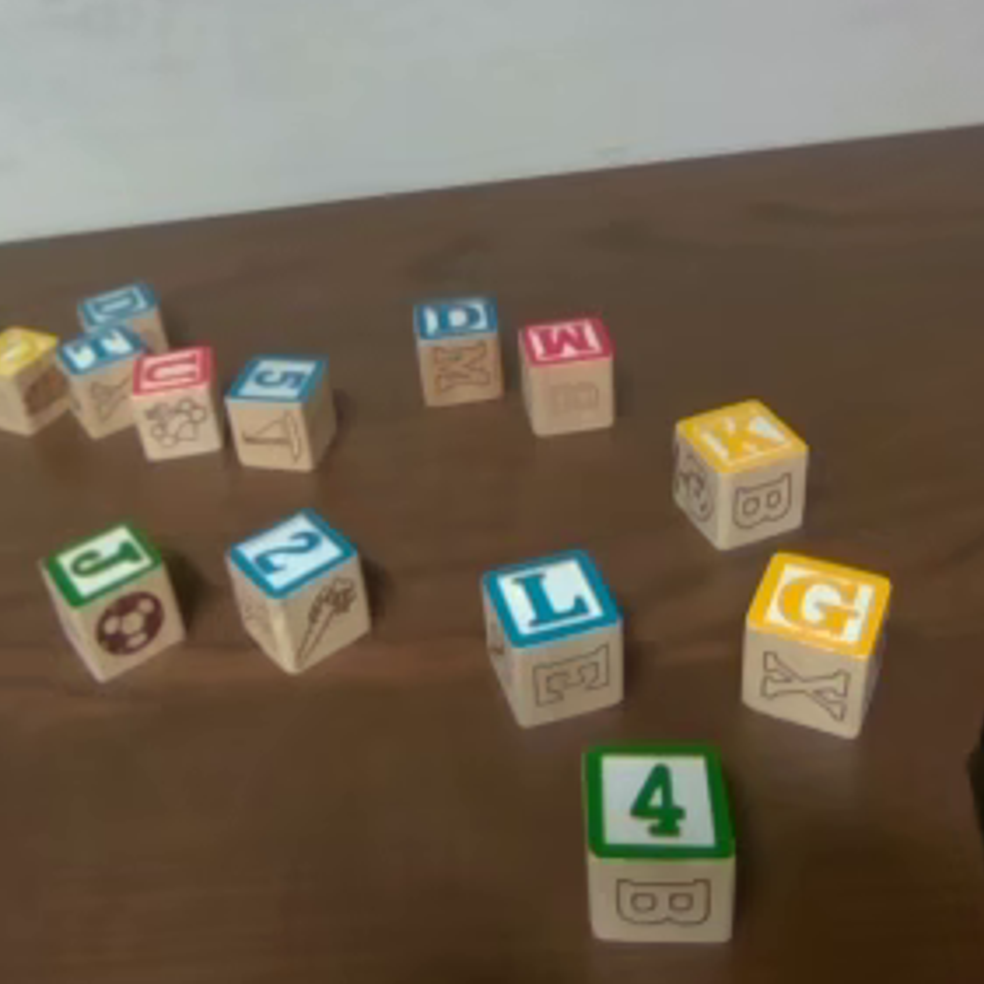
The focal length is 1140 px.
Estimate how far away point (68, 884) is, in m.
0.28
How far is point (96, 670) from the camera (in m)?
0.34
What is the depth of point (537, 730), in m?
0.30
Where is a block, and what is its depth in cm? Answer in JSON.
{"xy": [824, 600], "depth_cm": 28.8}
